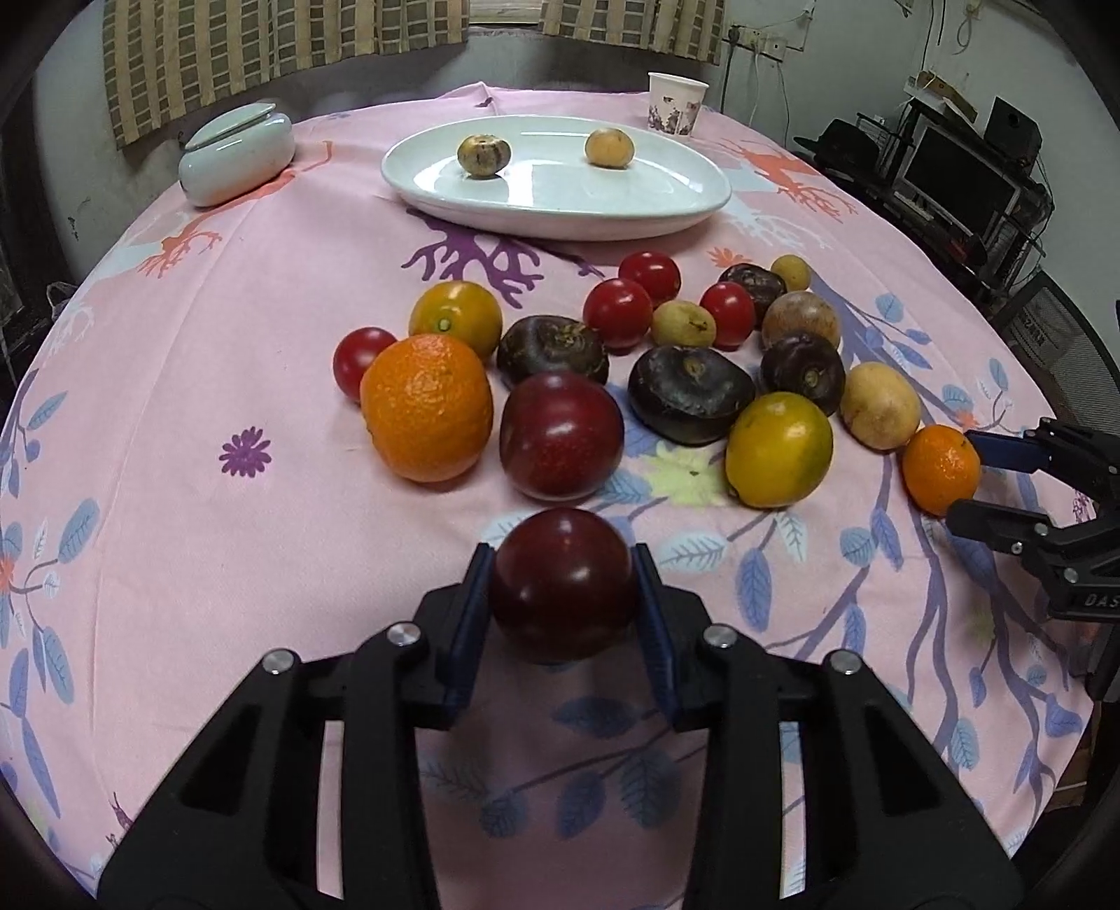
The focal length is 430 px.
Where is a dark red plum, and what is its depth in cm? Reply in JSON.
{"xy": [561, 582], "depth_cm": 9.2}
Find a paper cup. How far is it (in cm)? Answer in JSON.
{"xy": [676, 102], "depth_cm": 35.8}
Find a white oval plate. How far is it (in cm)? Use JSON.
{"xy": [561, 225], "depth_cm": 19.4}
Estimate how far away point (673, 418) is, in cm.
14.7
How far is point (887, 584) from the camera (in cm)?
12.6
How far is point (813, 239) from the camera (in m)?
0.28
